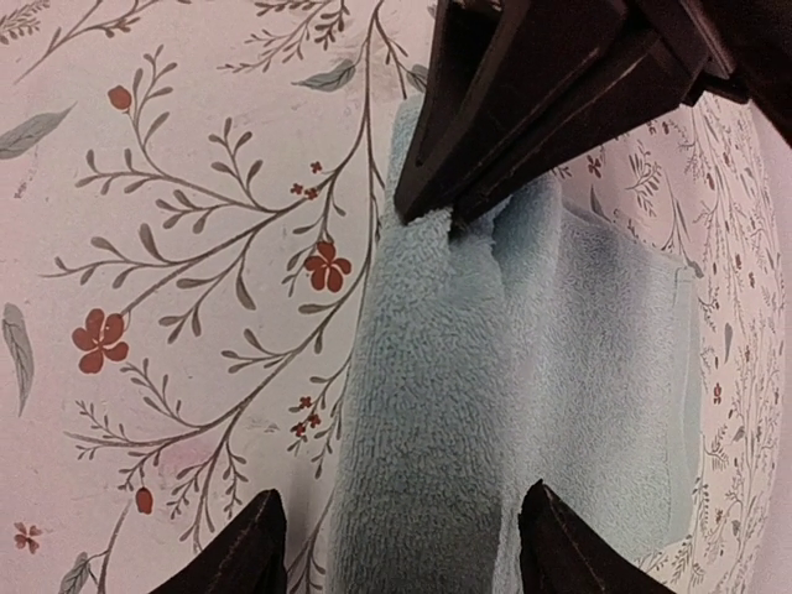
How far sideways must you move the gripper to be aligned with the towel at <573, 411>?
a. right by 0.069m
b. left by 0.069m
a
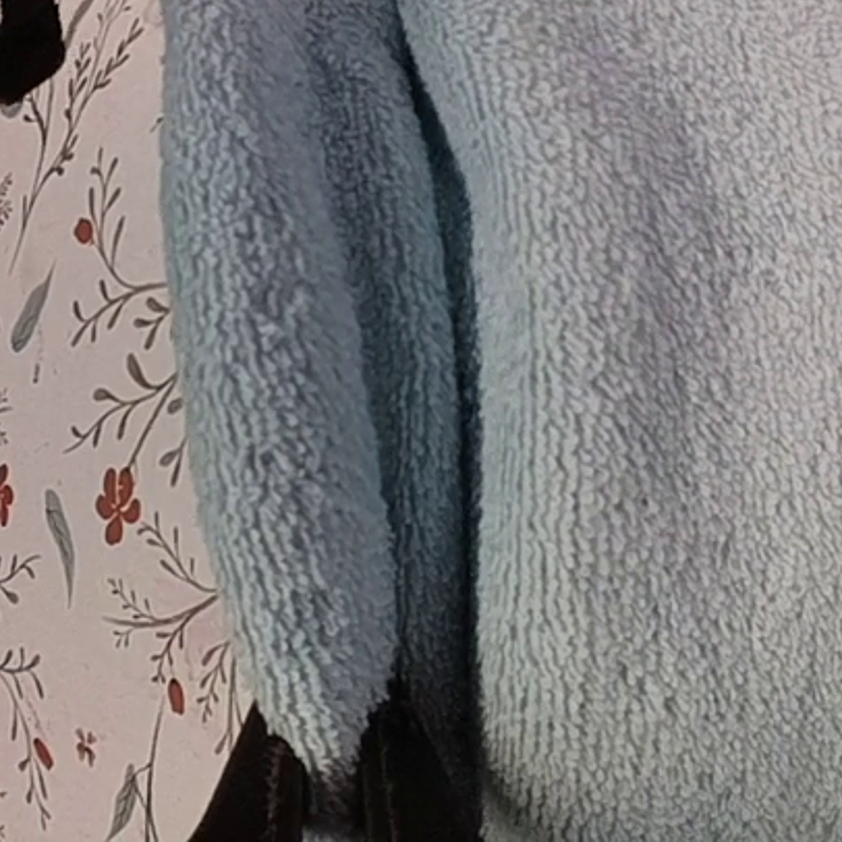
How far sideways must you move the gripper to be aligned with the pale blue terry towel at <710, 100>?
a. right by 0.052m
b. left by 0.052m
a
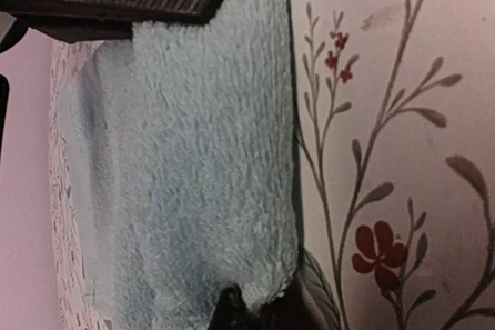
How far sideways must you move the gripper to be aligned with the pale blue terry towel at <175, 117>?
Left by 0.020m.
